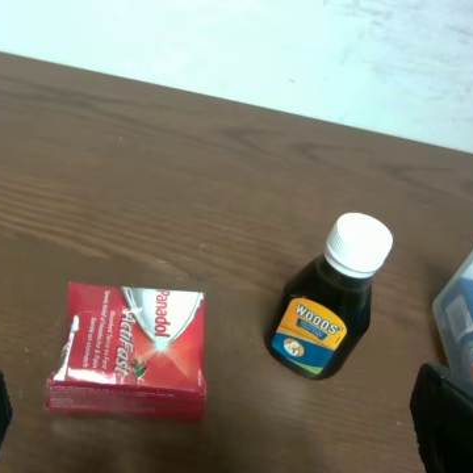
Input: Would the centre of the photo get closer to the red box near (x=132, y=360) if the red box near (x=132, y=360) were nudged slightly rightward?
Output: yes
Input: Sweeping sideways from the photo's centre, which direction gets you to the white cap near (x=359, y=243) before you hit the edge, right or left?
Output: right
